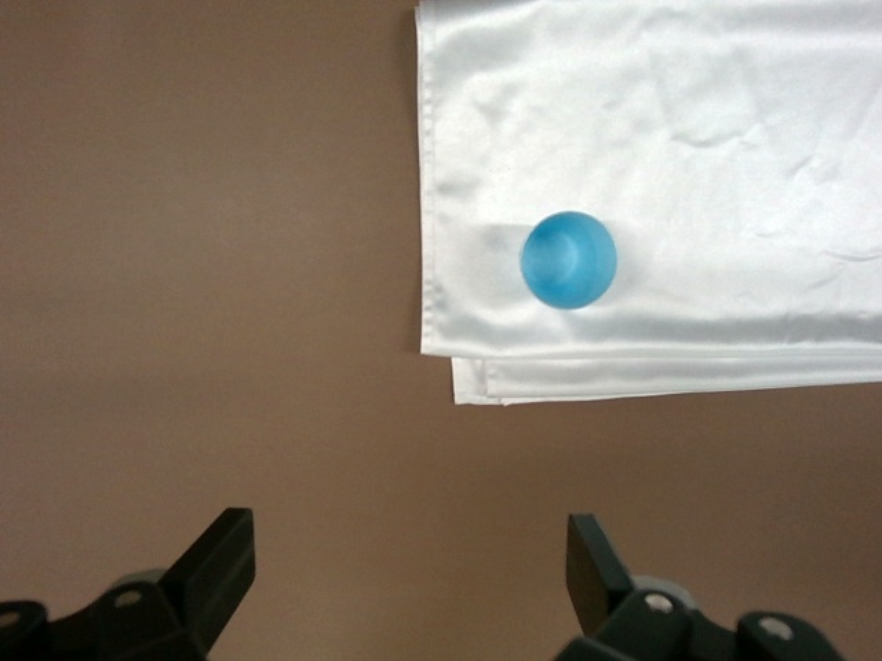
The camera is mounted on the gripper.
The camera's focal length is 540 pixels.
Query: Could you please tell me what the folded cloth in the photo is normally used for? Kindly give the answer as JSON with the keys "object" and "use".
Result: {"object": "folded cloth", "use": "covering, wiping or drying things"}
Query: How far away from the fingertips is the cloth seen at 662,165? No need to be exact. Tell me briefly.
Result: I estimate 43 centimeters.
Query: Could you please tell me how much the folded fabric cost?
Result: I'm sorry, but the photo can't show what the fabric cost.
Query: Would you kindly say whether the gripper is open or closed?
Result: It is open.
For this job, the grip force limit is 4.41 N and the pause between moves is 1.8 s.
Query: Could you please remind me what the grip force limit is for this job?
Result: The grip force limit for this job is 4.41 N.
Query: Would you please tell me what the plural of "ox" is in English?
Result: The plural of "ox" is "oxen".
